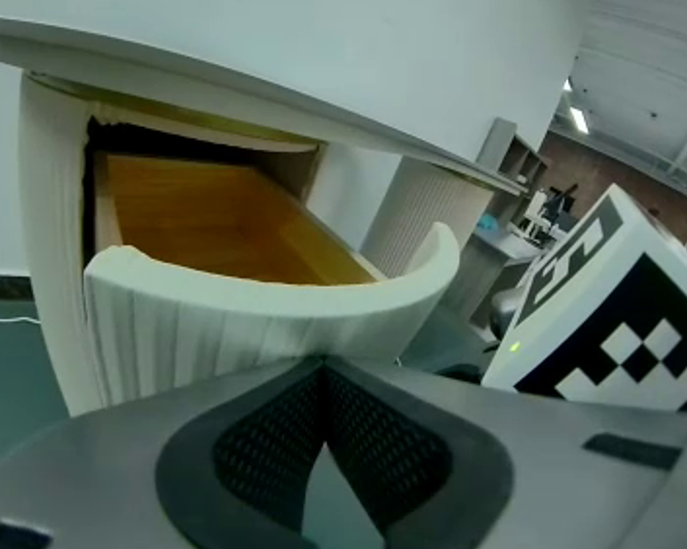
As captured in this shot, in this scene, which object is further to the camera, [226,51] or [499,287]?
[499,287]

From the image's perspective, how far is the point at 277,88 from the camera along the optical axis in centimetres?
12.3

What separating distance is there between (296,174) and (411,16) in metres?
0.875

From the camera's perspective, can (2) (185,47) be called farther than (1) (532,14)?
No

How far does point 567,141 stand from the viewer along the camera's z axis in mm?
4790

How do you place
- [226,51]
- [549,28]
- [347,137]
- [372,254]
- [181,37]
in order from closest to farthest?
[347,137], [181,37], [226,51], [372,254], [549,28]

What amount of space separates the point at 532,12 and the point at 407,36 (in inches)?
39.43

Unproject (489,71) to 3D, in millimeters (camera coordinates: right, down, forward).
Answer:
(728, -935, 1123)

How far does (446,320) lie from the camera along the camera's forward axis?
1.646 metres

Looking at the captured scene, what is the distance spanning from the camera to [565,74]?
1.615 meters

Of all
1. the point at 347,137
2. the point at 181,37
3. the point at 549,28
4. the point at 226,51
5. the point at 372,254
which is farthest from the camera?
the point at 549,28

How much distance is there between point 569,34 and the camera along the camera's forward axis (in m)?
1.347

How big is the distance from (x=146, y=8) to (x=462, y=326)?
1.873 metres

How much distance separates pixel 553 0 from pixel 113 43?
2237 mm

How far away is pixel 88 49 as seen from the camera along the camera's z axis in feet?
0.238

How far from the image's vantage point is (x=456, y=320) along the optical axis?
1672 millimetres

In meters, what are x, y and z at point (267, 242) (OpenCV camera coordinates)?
(-0.101, -0.041, 0.380)

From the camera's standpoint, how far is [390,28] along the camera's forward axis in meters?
0.737

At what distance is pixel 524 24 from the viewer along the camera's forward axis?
105.9cm

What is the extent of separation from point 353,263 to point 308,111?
0.171 meters

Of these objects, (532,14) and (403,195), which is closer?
(403,195)

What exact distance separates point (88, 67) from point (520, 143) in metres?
1.885

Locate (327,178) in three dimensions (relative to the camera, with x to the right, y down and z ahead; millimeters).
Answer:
(-51, -325, 954)
